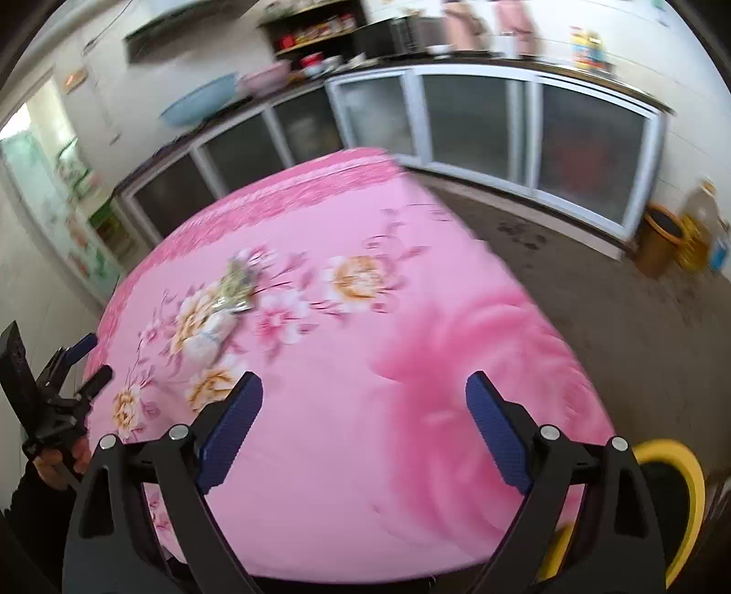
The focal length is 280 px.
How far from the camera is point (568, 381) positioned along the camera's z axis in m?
0.21

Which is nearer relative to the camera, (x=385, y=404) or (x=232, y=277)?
(x=385, y=404)

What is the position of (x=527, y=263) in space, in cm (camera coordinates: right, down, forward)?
(64.9, -13.3, 98.6)

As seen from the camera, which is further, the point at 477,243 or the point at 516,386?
the point at 477,243

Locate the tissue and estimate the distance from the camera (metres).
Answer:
[208, 336], 0.322 metres

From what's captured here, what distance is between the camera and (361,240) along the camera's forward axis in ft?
1.37

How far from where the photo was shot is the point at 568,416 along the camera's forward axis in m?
0.18

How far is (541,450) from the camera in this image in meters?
0.06

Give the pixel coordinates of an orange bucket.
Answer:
(658, 240)

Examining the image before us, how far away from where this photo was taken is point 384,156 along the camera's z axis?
62.6 cm

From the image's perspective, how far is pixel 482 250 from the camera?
1.178 feet

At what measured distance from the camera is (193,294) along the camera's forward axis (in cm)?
43.3

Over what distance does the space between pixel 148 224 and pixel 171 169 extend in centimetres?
31.0

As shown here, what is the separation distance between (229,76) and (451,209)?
4.825 ft

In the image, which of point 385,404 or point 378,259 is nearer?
point 385,404

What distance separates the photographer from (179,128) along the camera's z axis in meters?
1.30

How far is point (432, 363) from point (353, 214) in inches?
11.98

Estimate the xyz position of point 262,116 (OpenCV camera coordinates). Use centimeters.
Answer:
(-58.2, -102.0, 126.7)

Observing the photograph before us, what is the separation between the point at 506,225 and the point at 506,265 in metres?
0.27
